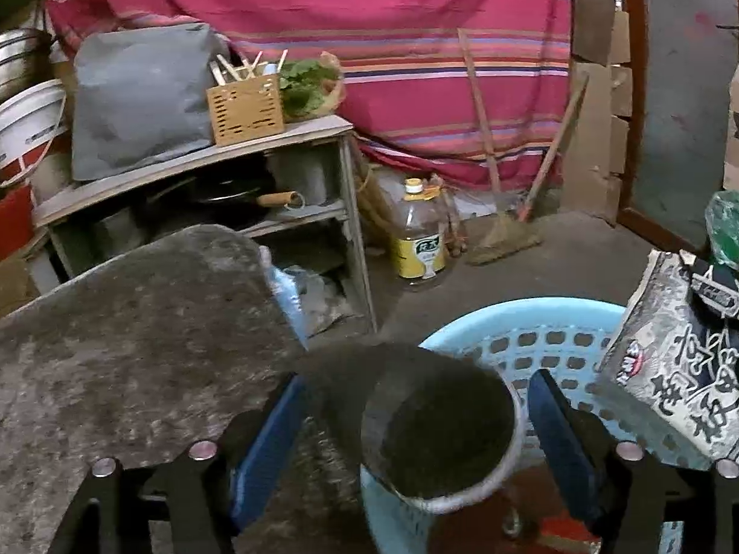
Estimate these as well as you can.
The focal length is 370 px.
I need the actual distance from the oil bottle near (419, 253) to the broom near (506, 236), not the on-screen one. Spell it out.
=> Thirty-nine centimetres
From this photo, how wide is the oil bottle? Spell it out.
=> Fifteen centimetres
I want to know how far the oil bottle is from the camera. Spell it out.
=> One hundred ten centimetres
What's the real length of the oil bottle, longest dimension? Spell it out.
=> Thirty-four centimetres
